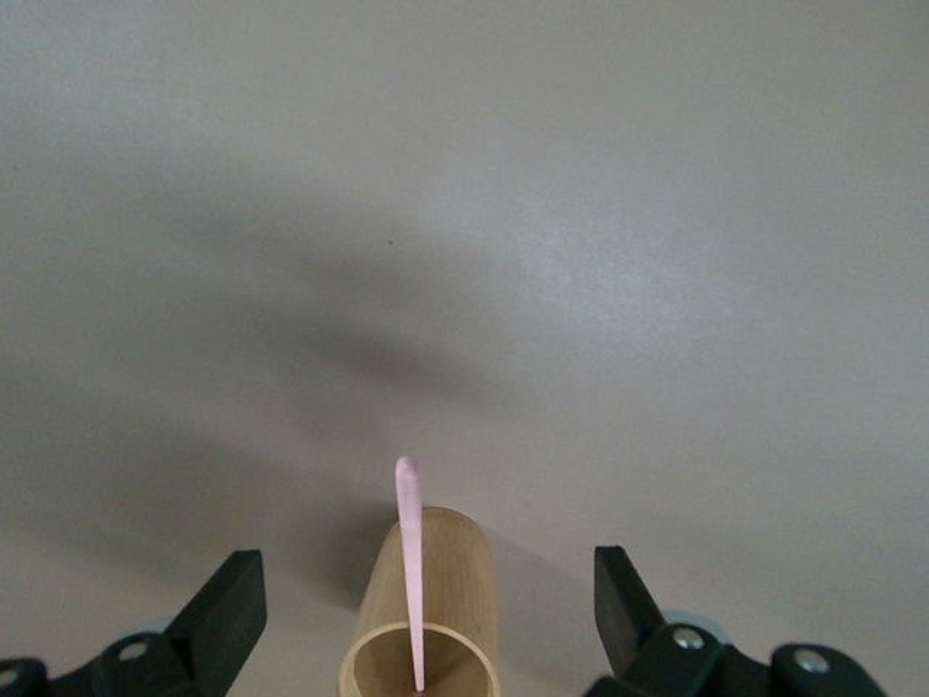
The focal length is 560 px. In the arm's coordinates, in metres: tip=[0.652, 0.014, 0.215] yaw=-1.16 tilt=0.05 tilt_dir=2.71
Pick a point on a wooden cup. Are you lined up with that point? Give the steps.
Wooden cup: pixel (459, 609)
Going straight down, the gripper lands at: (459, 394)
Offset right in the image ~ 0.002 m
Offset up in the image ~ -0.090 m
Image right, in the arm's axes = (cos(yaw), sin(yaw)) = (cos(-1.16), sin(-1.16)) = (0.399, -0.917)
Image up, in the arm's axes = (-sin(yaw), cos(yaw)) = (0.917, 0.399)
Move = offset right * image right + offset up * image up = 0.002 * (0.399, -0.917) + (-0.090) * (0.917, 0.399) = (-0.082, -0.038) m
New position = tip + move = (0.652, 0.014) + (-0.082, -0.038) = (0.570, -0.024) m
Length of the move = sqrt((-0.082)**2 + (-0.038)**2) = 0.090 m
Lined up (within 0.02 m)? 0.090 >= 0.02, so no
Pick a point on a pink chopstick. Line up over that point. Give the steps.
Pink chopstick: pixel (408, 471)
Going straight down, the gripper lands at: (459, 394)
Offset right in the image ~ -0.009 m
Offset up in the image ~ 0.016 m (as if seen from straight overhead; perspective puts the point's pixel below the landing spot)
Image right, in the arm's axes = (cos(yaw), sin(yaw)) = (cos(-1.16), sin(-1.16)) = (0.399, -0.917)
Image up, in the arm's axes = (-sin(yaw), cos(yaw)) = (0.917, 0.399)
Move = offset right * image right + offset up * image up = -0.009 * (0.399, -0.917) + 0.016 * (0.917, 0.399) = (0.011, 0.015) m
New position = tip + move = (0.652, 0.014) + (0.011, 0.015) = (0.663, 0.029) m
Length of the move = sqrt(0.011**2 + 0.015**2) = 0.019 m
Lined up before the move (within 0.02 m)? 0.019 < 0.02, so yes
